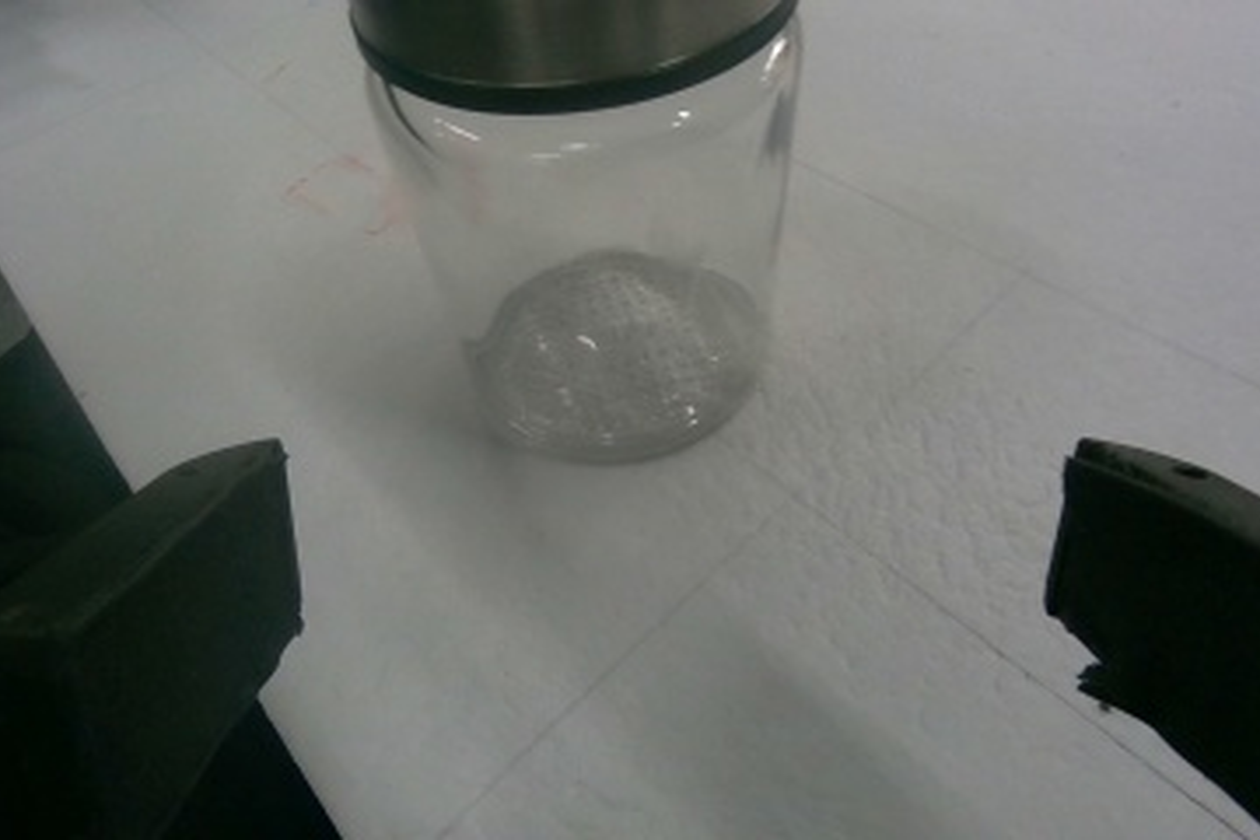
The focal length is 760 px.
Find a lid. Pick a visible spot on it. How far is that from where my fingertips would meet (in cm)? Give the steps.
Where the fingertips would meet: pixel (661, 463), depth ≈ 11.2 cm
Lid: pixel (526, 57), depth ≈ 10.1 cm
Forward = object depth − fingertip depth = 10.1 − 11.2 = -1.1 cm
Right of the fingertips ≈ -1.9 cm
Down from the fingertips ≈ -5.5 cm
Distance = √(forward² + right² + down²) = √((-1.1)² + (-1.9)² + (-5.5)²) = 5.9 cm
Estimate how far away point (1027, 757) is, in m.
0.131
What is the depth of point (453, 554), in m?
0.167
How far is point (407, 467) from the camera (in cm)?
18.2
